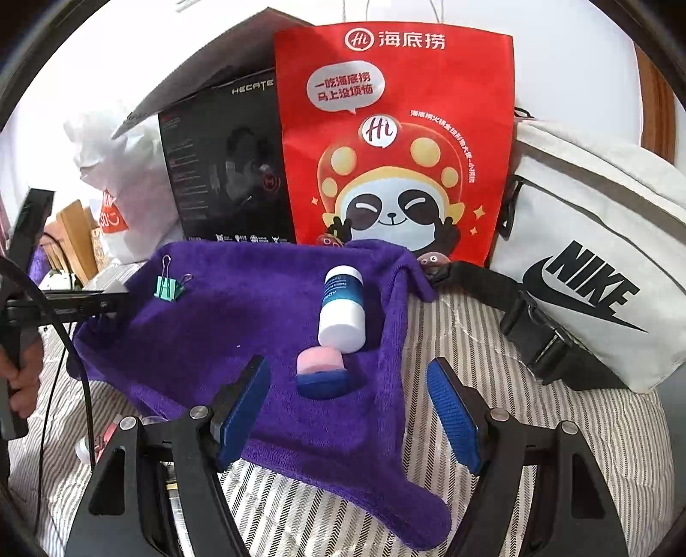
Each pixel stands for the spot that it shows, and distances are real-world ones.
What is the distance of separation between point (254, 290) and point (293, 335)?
0.273 feet

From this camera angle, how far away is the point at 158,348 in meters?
0.209

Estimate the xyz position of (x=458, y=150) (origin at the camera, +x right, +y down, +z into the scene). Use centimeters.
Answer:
(10.1, -12.9, 20.2)

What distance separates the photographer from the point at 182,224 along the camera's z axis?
35.4 centimetres

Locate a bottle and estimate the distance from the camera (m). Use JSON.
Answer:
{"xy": [342, 308], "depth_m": 0.198}

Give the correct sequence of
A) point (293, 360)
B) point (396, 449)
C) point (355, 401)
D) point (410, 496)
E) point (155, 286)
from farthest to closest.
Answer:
point (155, 286) → point (293, 360) → point (355, 401) → point (396, 449) → point (410, 496)

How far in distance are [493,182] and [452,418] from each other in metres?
0.223

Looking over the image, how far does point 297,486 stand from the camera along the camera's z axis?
0.128 meters

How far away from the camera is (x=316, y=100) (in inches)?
8.04

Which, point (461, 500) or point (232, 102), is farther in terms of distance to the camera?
point (232, 102)

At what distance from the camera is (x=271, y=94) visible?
0.708 feet

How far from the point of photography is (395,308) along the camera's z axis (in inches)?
8.01

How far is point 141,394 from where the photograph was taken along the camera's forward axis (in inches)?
5.27

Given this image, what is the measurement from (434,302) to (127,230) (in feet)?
1.463

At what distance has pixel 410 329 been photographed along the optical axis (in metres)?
0.231

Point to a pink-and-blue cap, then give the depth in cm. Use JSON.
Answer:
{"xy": [321, 375], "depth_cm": 17.0}

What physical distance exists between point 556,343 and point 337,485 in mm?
184

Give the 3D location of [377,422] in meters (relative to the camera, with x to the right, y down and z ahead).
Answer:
(0.016, 0.071, 0.131)

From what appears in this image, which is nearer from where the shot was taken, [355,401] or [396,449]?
[396,449]
